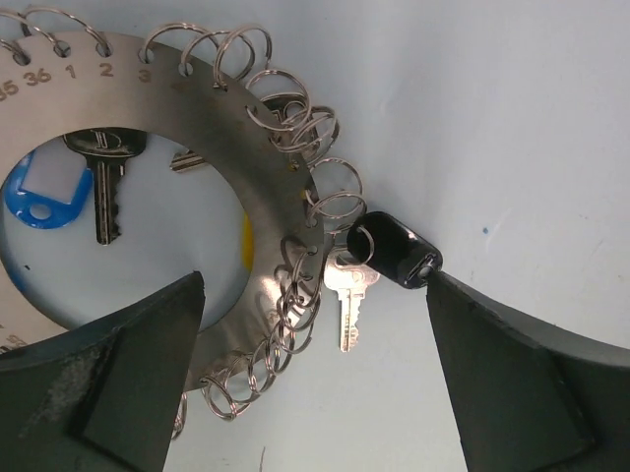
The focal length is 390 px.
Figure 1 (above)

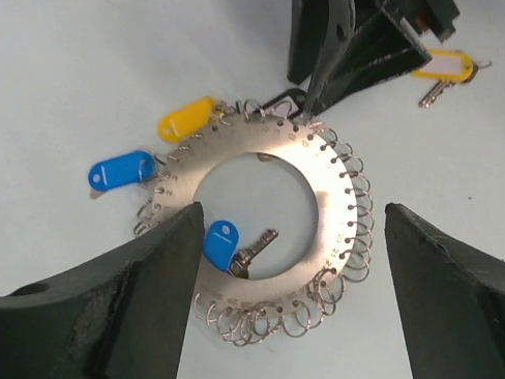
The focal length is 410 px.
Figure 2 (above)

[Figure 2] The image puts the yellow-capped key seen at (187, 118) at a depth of 29cm.
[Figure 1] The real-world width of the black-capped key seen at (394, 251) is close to 2cm.
